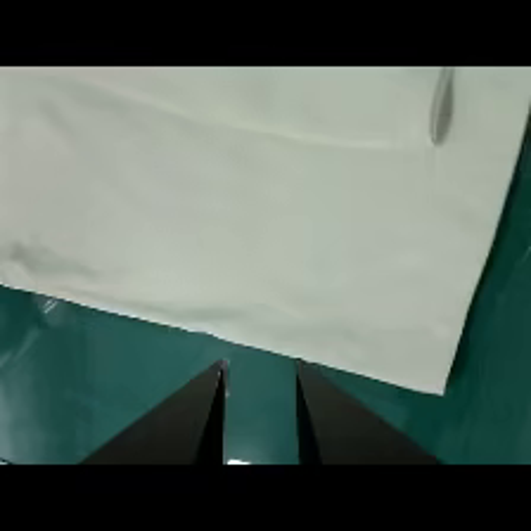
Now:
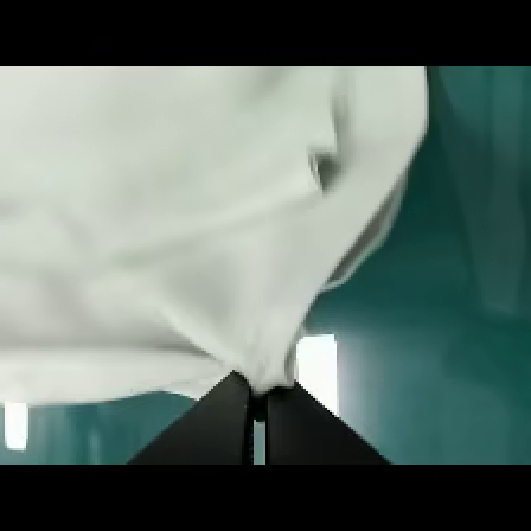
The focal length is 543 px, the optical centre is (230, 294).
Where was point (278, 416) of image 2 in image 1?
on the gripper
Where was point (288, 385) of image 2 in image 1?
on the gripper
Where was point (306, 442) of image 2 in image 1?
on the gripper
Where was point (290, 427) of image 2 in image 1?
on the gripper
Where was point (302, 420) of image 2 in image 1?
on the gripper
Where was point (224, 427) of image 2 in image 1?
on the gripper
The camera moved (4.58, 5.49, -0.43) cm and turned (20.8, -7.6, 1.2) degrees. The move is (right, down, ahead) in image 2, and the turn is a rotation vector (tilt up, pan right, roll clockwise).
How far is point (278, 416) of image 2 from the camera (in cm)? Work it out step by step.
Match in image 1: it moves with the camera, so can't triangulate
Depth: about 12.6 cm
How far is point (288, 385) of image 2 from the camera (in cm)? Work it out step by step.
Match in image 1: it moves with the camera, so can't triangulate
Depth: about 14.3 cm
